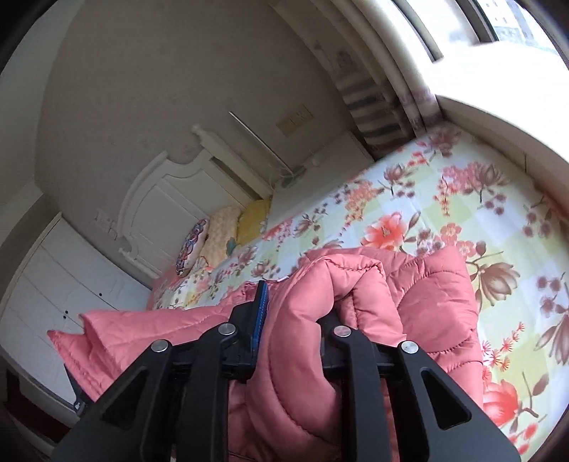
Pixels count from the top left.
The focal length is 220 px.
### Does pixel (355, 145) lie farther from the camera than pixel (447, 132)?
yes

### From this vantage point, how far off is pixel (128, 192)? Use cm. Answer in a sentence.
The depth is 122.8 centimetres.

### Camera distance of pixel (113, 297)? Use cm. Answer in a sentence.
The depth is 170.1 centimetres.

